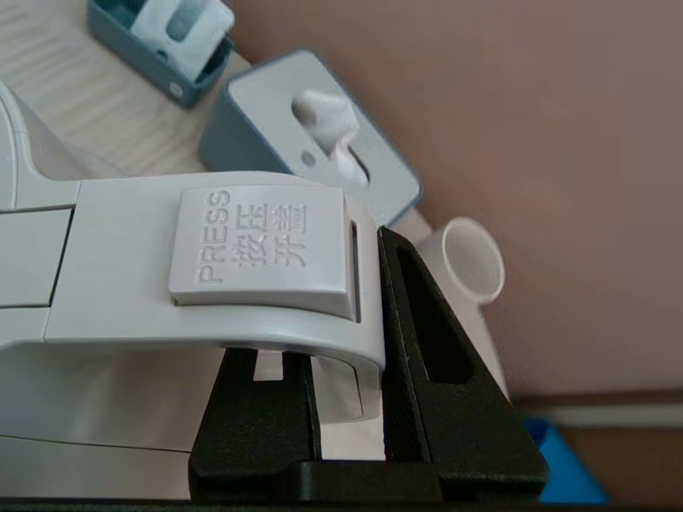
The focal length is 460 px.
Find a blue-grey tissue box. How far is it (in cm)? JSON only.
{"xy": [255, 139], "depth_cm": 34.6}
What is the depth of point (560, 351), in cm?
65.7
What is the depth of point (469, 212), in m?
0.538
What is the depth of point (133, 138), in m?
0.392
